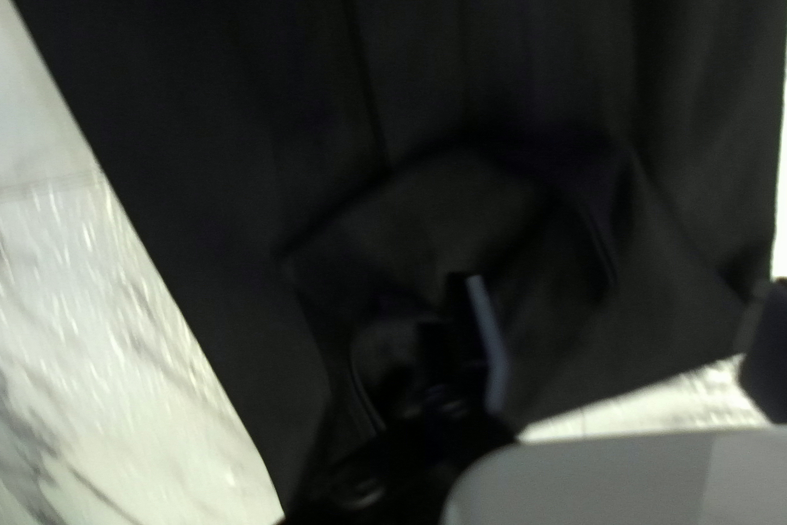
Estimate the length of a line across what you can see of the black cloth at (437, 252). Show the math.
Real size ≈ 21.9 cm
Edge pixels: (149, 252), (770, 252)
Size in pixels = 770 - 149 = 621 px
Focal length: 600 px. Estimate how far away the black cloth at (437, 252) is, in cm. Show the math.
Distance = focal length * real size / size in pixels = 600 * 21.9 / 621 = 21.2 cm
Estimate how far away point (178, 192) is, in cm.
20.7
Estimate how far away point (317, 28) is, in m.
0.175
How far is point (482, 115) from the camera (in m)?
0.191
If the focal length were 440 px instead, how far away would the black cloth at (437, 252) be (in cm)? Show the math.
Distance = focal length * real size / size in pixels = 440 * 21.9 / 621 = 15.5 cm
